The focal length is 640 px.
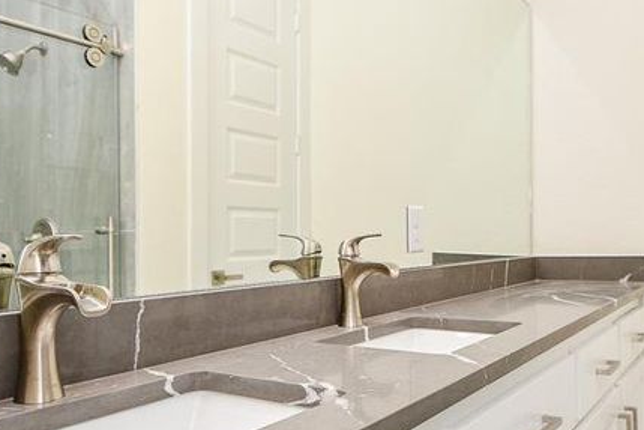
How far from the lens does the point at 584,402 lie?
4.47 ft

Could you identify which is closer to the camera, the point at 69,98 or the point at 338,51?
the point at 69,98

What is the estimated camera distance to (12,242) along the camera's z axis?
0.86 meters

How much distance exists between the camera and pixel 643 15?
7.40 ft

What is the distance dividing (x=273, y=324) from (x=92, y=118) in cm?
49

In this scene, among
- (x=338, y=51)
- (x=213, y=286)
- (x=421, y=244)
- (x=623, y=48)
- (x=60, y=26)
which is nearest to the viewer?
(x=60, y=26)

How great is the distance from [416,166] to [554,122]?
904 millimetres

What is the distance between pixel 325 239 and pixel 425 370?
581 millimetres

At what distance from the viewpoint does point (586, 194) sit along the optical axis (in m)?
2.35

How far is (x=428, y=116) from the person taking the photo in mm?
1936

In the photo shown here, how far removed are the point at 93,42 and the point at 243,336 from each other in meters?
0.53

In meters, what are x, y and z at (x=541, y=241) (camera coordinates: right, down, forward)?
(0.88, 0.11, 2.47)

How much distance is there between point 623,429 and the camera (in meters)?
1.71

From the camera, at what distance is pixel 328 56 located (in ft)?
4.75

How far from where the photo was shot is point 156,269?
1036mm

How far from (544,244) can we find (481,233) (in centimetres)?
47

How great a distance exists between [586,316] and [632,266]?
1.04 m

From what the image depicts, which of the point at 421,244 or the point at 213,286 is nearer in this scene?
the point at 213,286

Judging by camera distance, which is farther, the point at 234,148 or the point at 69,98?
the point at 234,148

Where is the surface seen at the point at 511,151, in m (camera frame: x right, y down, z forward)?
(0.72, -0.24, 2.37)

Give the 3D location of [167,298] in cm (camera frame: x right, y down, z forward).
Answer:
(-23, 13, 99)

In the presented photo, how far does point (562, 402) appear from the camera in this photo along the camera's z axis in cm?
120

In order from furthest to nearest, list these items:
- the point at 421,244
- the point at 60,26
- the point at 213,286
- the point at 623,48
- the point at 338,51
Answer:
the point at 623,48, the point at 421,244, the point at 338,51, the point at 213,286, the point at 60,26
